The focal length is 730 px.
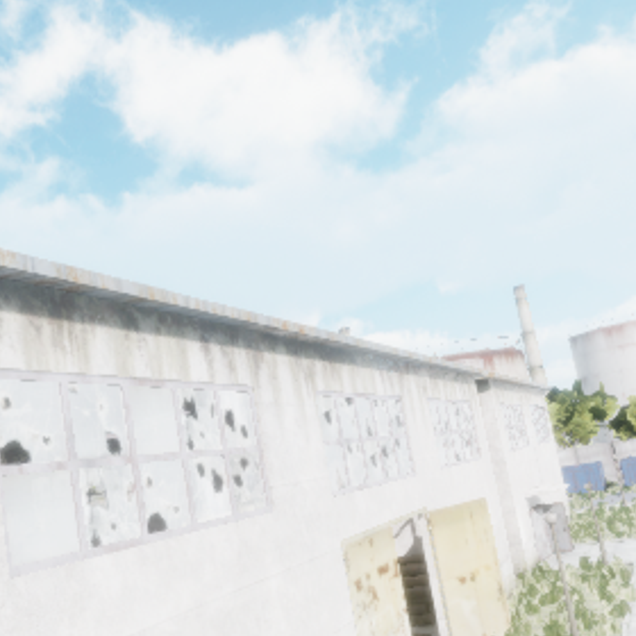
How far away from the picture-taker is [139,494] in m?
8.71

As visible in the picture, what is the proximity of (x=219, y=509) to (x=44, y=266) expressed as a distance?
1011 inches

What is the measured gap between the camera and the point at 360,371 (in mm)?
16836

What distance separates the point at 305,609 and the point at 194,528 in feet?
10.7

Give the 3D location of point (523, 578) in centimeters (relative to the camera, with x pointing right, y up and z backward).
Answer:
(746, -977, -2700)

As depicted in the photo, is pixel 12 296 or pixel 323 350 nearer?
pixel 12 296

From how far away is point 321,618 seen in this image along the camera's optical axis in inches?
477

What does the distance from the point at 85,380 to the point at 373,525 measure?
8820mm

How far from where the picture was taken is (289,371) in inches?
528

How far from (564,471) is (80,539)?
5863 cm

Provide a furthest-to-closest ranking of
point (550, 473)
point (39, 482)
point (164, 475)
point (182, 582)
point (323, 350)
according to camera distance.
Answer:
point (39, 482), point (550, 473), point (164, 475), point (323, 350), point (182, 582)

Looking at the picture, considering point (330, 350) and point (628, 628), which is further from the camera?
point (628, 628)

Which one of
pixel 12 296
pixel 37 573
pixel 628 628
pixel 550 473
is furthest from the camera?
pixel 550 473

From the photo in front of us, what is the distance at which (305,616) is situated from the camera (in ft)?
38.2

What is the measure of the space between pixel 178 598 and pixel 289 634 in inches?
118

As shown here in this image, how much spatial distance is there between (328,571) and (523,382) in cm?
2505

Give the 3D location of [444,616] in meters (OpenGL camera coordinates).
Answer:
(3.11, -7.63, -18.14)

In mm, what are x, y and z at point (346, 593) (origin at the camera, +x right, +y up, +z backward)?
(482, -5218, -13274)

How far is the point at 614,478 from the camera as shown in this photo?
6572 centimetres

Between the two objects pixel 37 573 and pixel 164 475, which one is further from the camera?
pixel 164 475

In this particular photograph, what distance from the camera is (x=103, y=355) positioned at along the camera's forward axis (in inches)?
342

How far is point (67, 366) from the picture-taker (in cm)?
803

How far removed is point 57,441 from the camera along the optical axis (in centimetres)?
2743
